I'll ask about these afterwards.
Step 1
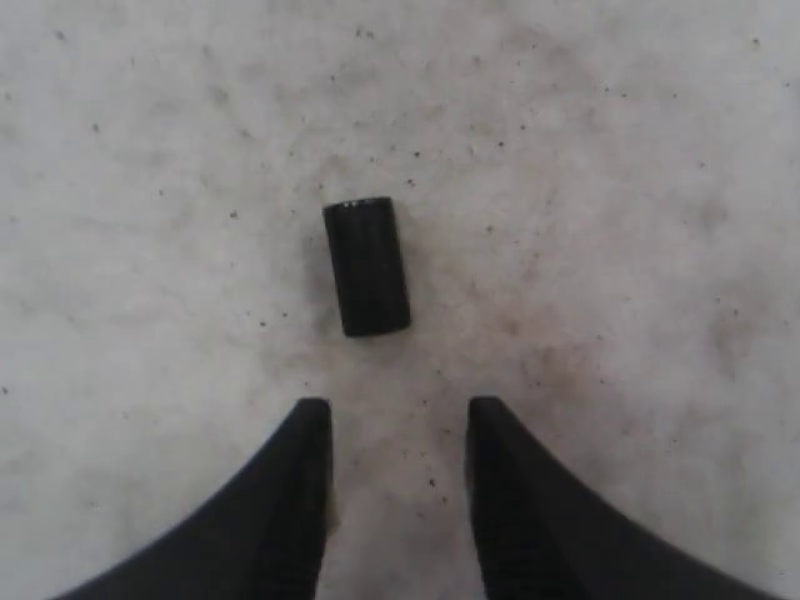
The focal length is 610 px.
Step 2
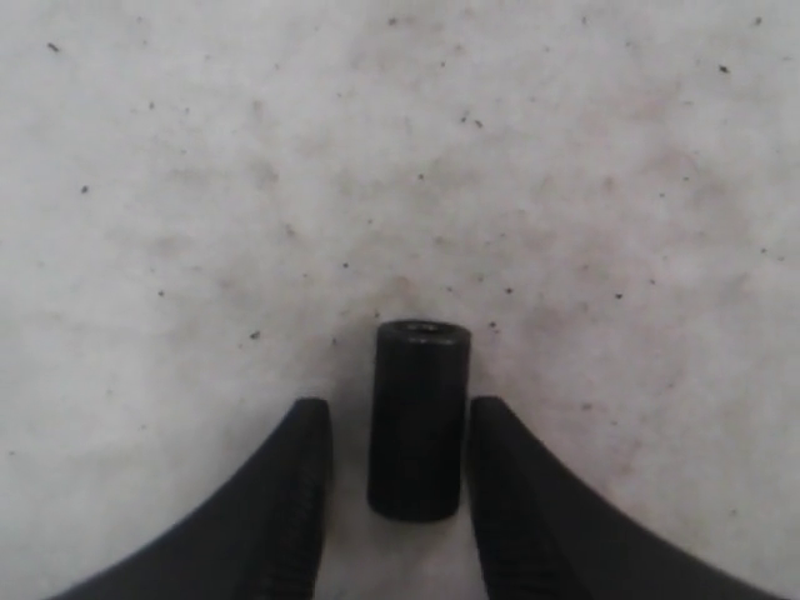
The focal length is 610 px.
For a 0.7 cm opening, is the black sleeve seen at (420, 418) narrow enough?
No
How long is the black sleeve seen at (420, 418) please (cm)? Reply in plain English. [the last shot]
At its longest, the black sleeve seen at (420, 418) measures roughly 3.6 cm.
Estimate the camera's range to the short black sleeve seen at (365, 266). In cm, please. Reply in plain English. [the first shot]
By my estimate, the short black sleeve seen at (365, 266) is 14.8 cm from the camera.
